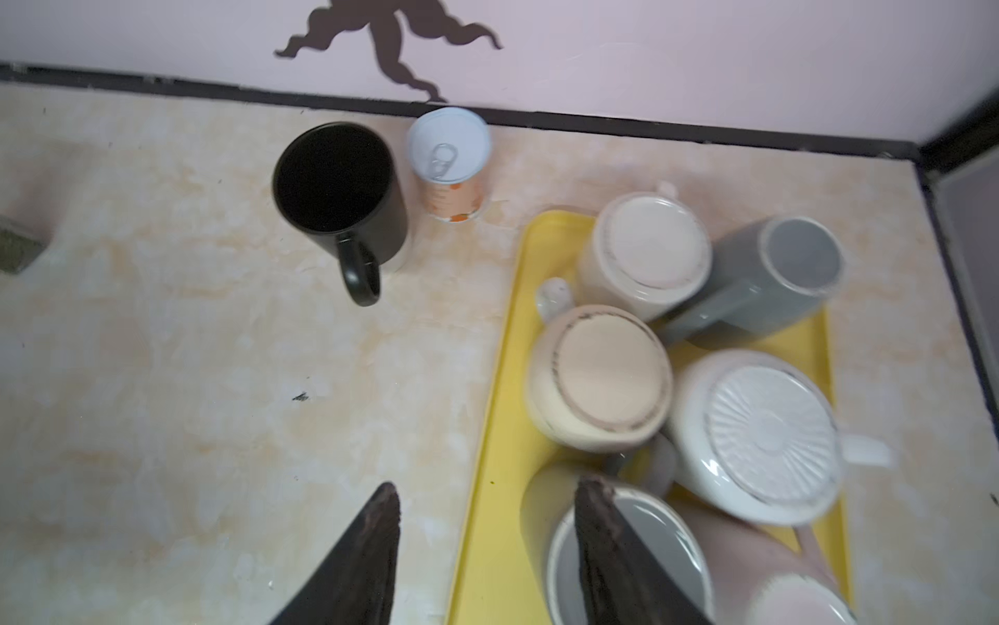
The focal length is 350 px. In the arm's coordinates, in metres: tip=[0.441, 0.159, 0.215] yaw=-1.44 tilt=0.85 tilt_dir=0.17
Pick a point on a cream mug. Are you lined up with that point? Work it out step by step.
Cream mug: at (606, 373)
Where the gripper would land if lowered vertically: (491, 462)
Offset right in the image ≈ 0.069 m
Offset up in the image ≈ 0.048 m
Image right, in the arm's axes = (cos(yaw), sin(yaw)) = (cos(-1.44), sin(-1.44)) = (0.130, -0.991)
Image up, in the arm's axes = (-sin(yaw), cos(yaw)) = (0.991, 0.130)
Move = offset right × image right + offset up × image up = 0.069 × (0.130, -0.991) + 0.048 × (0.991, 0.130) = (0.057, -0.062) m
Target = tip + move = (0.441, 0.159) + (0.057, -0.062) = (0.498, 0.097) m
Distance to move = √(0.057² + (-0.062)²) = 0.084 m
Lined up (within 0.02 m)? 0.084 ≥ 0.02, so no
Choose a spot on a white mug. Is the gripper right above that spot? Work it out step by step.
White mug: at (646, 244)
Where the gripper would land if lowered vertically: (491, 462)
Offset right in the image ≈ 0.110 m
Offset up in the image ≈ 0.134 m
Image right, in the arm's axes = (cos(yaw), sin(yaw)) = (cos(-1.44), sin(-1.44)) = (0.130, -0.991)
Image up, in the arm's axes = (-sin(yaw), cos(yaw)) = (0.991, 0.130)
Move = offset right × image right + offset up × image up = 0.110 × (0.130, -0.991) + 0.134 × (0.991, 0.130) = (0.147, -0.092) m
Target = tip + move = (0.441, 0.159) + (0.147, -0.092) = (0.588, 0.067) m
Distance to move = √(0.147² + (-0.092)²) = 0.173 m
Lined up (within 0.02 m)? 0.173 ≥ 0.02, so no
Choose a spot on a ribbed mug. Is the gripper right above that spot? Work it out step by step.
Ribbed mug: at (767, 427)
Where the gripper would land if lowered vertically: (491, 462)
Offset right in the image ≈ 0.161 m
Offset up in the image ≈ 0.020 m
Image right, in the arm's axes = (cos(yaw), sin(yaw)) = (cos(-1.44), sin(-1.44)) = (0.130, -0.991)
Image up, in the arm's axes = (-sin(yaw), cos(yaw)) = (0.991, 0.130)
Move = offset right × image right + offset up × image up = 0.161 × (0.130, -0.991) + 0.020 × (0.991, 0.130) = (0.041, -0.157) m
Target = tip + move = (0.441, 0.159) + (0.041, -0.157) = (0.482, 0.002) m
Distance to move = √(0.041² + (-0.157)²) = 0.162 m
Lined up (within 0.02 m)? 0.162 ≥ 0.02, so no
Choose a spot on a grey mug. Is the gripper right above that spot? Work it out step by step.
Grey mug: at (670, 540)
Where the gripper would land if lowered vertically: (491, 462)
Offset right in the image ≈ 0.085 m
Offset up in the image ≈ -0.027 m
Image right, in the arm's axes = (cos(yaw), sin(yaw)) = (cos(-1.44), sin(-1.44)) = (0.130, -0.991)
Image up, in the arm's axes = (-sin(yaw), cos(yaw)) = (0.991, 0.130)
Move = offset right × image right + offset up × image up = 0.085 × (0.130, -0.991) + (-0.027) × (0.991, 0.130) = (-0.016, -0.088) m
Target = tip + move = (0.441, 0.159) + (-0.016, -0.088) = (0.425, 0.071) m
Distance to move = √((-0.016)² + (-0.088)²) = 0.089 m
Lined up (within 0.02 m)? 0.089 ≥ 0.02, so no
